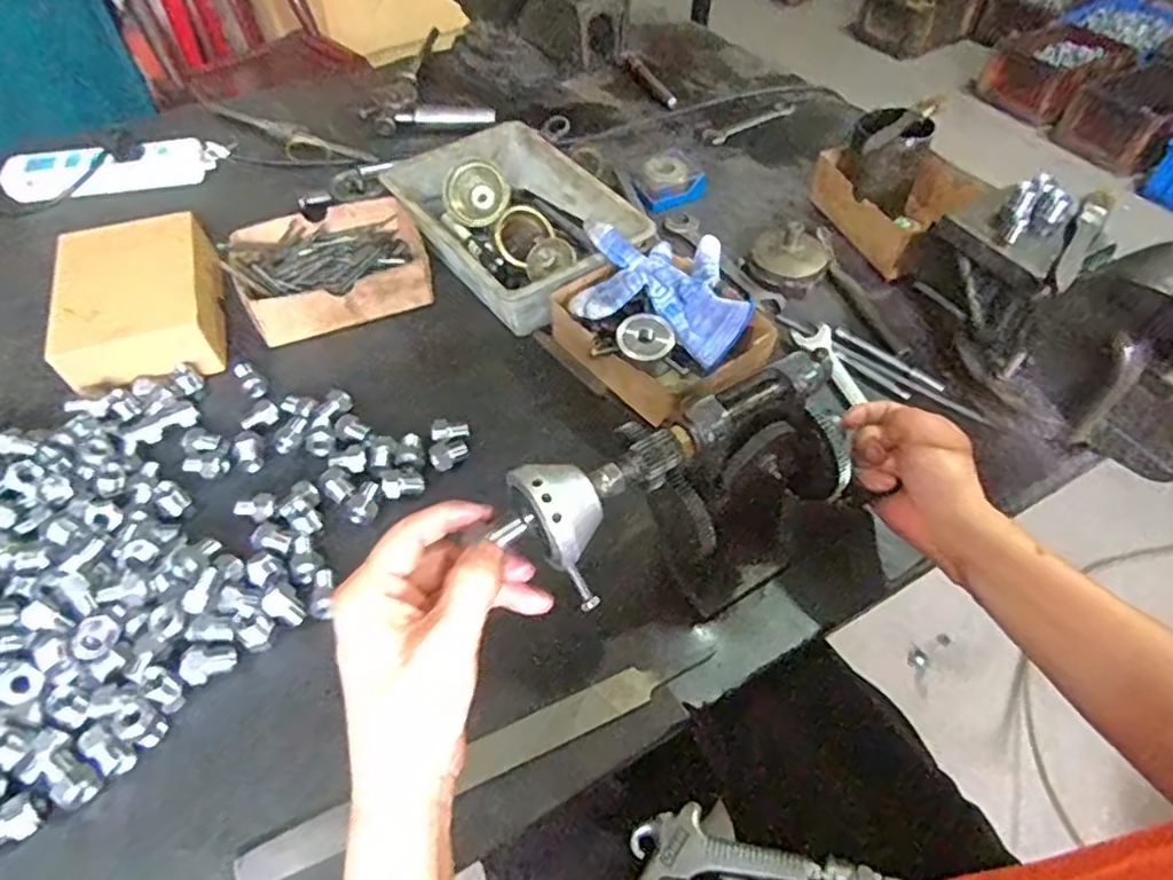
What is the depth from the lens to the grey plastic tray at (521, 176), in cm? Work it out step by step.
Opposite edges: (412, 156), (548, 323)
Actual size across the line of sight ≈ 21.7 cm
Size in the image = √((548 - 412)² + (323 - 156)²) = 215 px
Focal length ≈ 690 px
Depth = focal length × actual size / size in the image = 690 × 21.7 / 215 = 69.6 cm
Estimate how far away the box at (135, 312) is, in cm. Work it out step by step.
Opposite edges: (47, 317), (225, 317)
Actual size across the line of sight ≈ 15.9 cm
Size in the image = 225 - 47 = 178 px
Depth = focal length × actual size / size in the image = 690 × 15.9 / 178 = 61.6 cm
